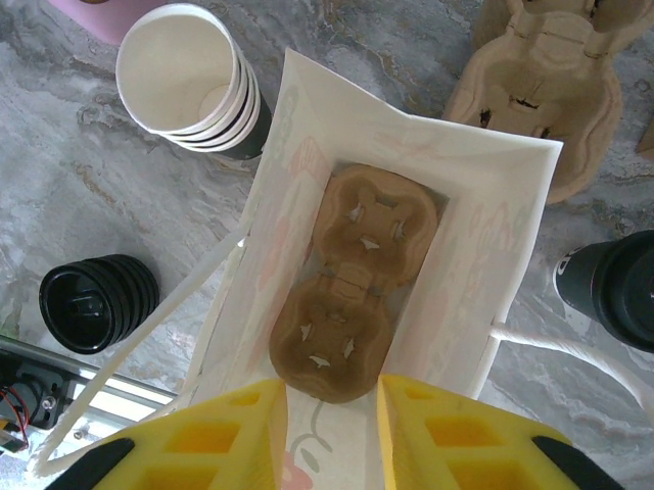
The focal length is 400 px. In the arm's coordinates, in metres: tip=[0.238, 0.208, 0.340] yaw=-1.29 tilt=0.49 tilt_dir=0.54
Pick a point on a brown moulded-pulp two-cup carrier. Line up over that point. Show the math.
Brown moulded-pulp two-cup carrier: at (353, 281)
Where the gripper would land: (372, 290)
Gap right in the image ≈ -0.019 m
Gap up in the image ≈ 0.011 m
Image right, in the arm's axes = (cos(yaw), sin(yaw)) = (cos(-1.29), sin(-1.29)) = (0.277, -0.961)
Image up, in the arm's axes = (-sin(yaw), cos(yaw)) = (0.961, 0.277)
Move = gap right × image right + gap up × image up = -0.019 × (0.277, -0.961) + 0.011 × (0.961, 0.277) = (0.005, 0.021) m
Goal = tip + move = (0.238, 0.208) + (0.005, 0.021) = (0.243, 0.229) m
Length of the move = √(0.005² + 0.021²) = 0.022 m
Lined up to begin with (within 0.02 m)? 0.022 ≥ 0.02, so no
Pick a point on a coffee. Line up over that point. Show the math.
Coffee: at (613, 291)
Where the gripper would land: (372, 290)
Gap right in the image ≈ 0.173 m
Gap up in the image ≈ 0.004 m
Image right, in the arm's axes = (cos(yaw), sin(yaw)) = (cos(-1.29), sin(-1.29)) = (0.277, -0.961)
Image up, in the arm's axes = (-sin(yaw), cos(yaw)) = (0.961, 0.277)
Move = gap right × image right + gap up × image up = 0.173 × (0.277, -0.961) + 0.004 × (0.961, 0.277) = (0.052, -0.165) m
Goal = tip + move = (0.238, 0.208) + (0.052, -0.165) = (0.290, 0.043) m
Length of the move = √(0.052² + (-0.165)²) = 0.173 m
Lined up to begin with (within 0.02 m)? 0.173 ≥ 0.02, so no
